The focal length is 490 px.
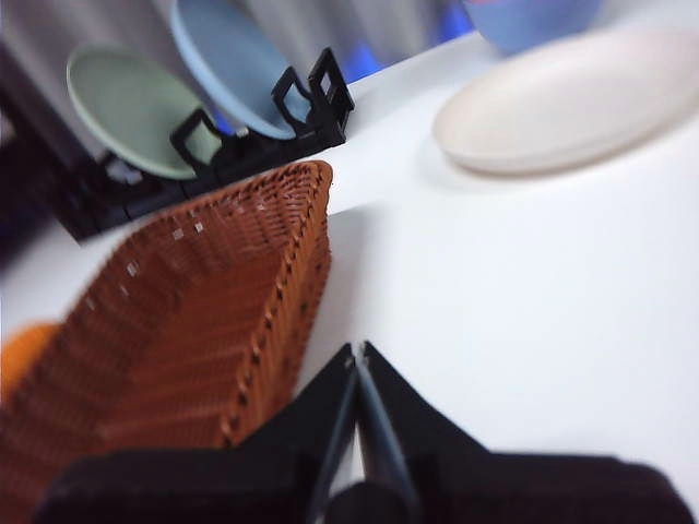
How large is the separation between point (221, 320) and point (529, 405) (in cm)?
22.9

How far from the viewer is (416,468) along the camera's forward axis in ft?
0.225

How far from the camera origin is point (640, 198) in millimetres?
288

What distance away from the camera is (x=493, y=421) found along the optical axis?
0.713 feet

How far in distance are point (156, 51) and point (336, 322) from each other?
61.4cm

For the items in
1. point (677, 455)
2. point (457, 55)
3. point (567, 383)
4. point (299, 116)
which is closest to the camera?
point (677, 455)

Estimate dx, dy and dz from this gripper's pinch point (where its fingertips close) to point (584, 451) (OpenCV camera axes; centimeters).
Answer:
(8.7, 4.4, 6.9)

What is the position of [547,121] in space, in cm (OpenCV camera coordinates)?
(15.2, -11.1, 39.6)

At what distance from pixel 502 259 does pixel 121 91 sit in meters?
0.535

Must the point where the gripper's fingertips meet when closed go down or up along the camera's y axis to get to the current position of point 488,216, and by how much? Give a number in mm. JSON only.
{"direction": "up", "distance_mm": 60}

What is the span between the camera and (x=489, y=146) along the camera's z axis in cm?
40.1

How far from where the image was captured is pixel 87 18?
70.4cm

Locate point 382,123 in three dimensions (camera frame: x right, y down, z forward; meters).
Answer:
(0.028, -0.155, 0.557)

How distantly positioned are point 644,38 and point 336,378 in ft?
1.412

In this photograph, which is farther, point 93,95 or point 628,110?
point 93,95

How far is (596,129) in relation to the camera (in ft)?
1.177

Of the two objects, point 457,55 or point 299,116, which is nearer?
point 299,116

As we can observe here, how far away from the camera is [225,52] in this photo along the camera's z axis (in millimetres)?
575

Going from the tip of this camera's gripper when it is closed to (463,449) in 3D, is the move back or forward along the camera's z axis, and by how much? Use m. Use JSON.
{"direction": "back", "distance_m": 0.044}

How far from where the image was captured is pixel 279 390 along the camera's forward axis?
25.3 centimetres

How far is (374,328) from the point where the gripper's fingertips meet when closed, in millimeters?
173

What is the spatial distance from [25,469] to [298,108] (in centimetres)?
46.8

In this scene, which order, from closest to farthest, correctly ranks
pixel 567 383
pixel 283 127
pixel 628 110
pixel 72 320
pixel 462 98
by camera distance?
pixel 567 383 < pixel 72 320 < pixel 628 110 < pixel 462 98 < pixel 283 127

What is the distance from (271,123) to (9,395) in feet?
1.192

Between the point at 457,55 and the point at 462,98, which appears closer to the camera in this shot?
the point at 462,98

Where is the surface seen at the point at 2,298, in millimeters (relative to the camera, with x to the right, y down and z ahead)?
(-444, 48, 617)

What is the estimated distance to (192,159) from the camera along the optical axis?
59.4 centimetres
